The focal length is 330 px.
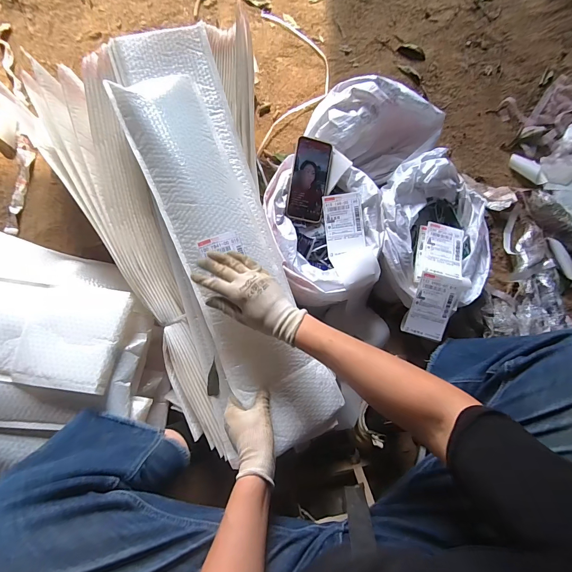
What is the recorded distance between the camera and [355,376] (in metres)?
0.425

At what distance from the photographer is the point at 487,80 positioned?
88.5 cm

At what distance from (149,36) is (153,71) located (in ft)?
0.200

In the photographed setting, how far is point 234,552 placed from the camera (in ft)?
1.209

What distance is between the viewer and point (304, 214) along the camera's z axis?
0.664 m

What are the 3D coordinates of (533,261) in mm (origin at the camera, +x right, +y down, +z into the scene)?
(610, -61, 804)

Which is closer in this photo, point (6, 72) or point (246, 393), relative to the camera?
point (246, 393)

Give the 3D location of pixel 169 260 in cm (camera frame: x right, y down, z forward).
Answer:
(-21.4, -4.6, 60.2)

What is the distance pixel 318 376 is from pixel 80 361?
397 millimetres

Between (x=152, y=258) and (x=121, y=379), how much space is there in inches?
8.55

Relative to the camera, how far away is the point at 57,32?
79.4cm

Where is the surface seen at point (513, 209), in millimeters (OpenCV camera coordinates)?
(581, -196, 833)

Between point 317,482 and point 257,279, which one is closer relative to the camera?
point 257,279

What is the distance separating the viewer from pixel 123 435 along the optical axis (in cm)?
50.5

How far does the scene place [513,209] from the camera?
833mm

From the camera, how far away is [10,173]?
0.763 meters

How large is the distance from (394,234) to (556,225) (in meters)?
0.480

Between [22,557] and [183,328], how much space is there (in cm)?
34.1

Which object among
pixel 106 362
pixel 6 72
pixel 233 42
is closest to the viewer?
pixel 106 362

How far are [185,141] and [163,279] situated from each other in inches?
9.63

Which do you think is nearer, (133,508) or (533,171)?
(133,508)

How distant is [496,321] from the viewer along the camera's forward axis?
725 millimetres

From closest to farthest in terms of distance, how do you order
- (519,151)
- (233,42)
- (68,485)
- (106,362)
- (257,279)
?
(68,485) → (257,279) → (106,362) → (233,42) → (519,151)
